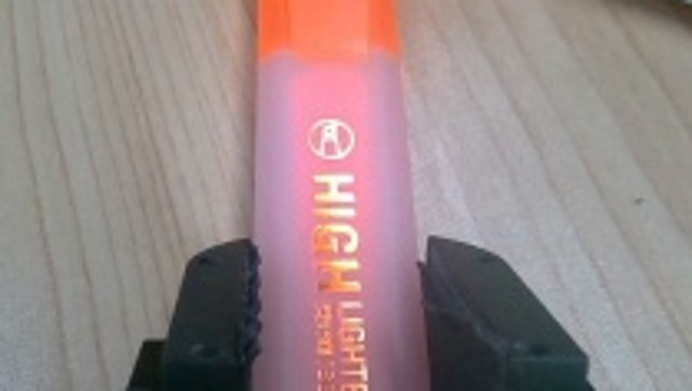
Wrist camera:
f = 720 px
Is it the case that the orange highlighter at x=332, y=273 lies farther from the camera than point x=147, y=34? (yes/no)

no

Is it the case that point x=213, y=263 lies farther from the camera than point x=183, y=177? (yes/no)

no

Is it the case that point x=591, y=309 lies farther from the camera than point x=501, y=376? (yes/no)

yes

